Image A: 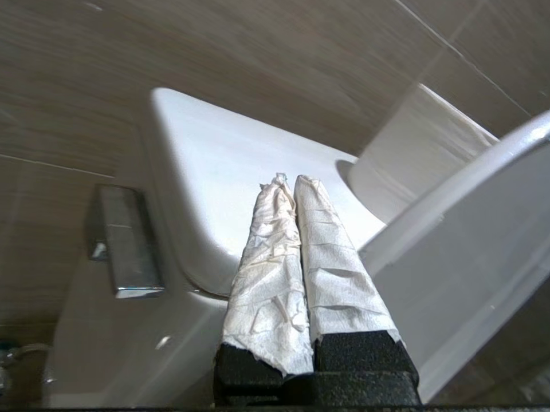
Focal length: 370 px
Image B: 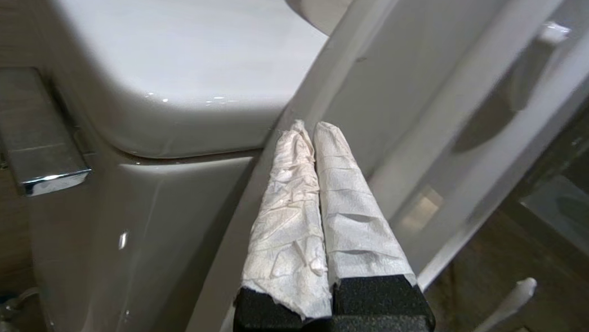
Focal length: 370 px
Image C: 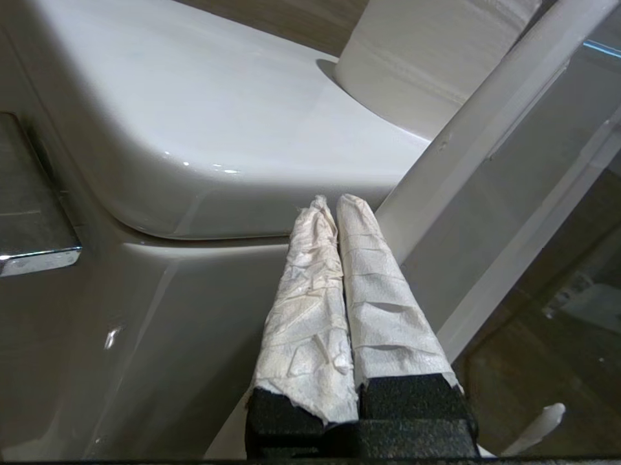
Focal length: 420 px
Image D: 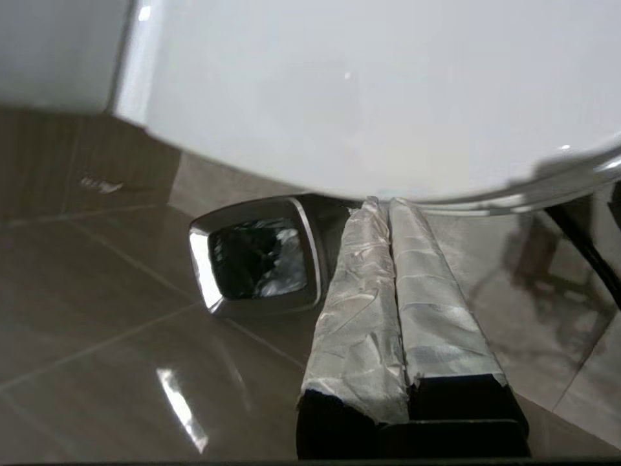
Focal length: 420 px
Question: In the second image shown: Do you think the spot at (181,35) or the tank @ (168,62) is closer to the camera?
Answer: the tank @ (168,62)

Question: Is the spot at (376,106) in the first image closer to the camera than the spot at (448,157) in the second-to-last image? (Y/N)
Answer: N

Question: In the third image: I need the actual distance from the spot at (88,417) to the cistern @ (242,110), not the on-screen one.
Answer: 14.7 centimeters

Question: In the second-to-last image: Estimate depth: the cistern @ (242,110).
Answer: 16.3 centimeters

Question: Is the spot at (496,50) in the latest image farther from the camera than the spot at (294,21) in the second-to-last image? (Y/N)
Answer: N

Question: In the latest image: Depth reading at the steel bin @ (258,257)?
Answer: 74.4 centimeters

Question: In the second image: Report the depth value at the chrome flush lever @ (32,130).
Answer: 14.7 centimeters

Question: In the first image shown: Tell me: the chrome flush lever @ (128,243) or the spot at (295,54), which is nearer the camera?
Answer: the chrome flush lever @ (128,243)

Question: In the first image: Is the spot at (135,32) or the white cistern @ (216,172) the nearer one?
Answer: the white cistern @ (216,172)

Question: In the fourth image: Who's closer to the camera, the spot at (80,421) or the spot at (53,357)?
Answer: the spot at (80,421)

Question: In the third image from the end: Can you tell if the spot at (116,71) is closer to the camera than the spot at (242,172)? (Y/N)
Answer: Y

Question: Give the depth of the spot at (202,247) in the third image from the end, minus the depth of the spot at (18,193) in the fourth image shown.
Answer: -53.2 centimeters

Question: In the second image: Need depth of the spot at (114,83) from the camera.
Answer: 12.9 centimeters

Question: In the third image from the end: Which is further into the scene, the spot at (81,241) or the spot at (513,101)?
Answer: the spot at (81,241)

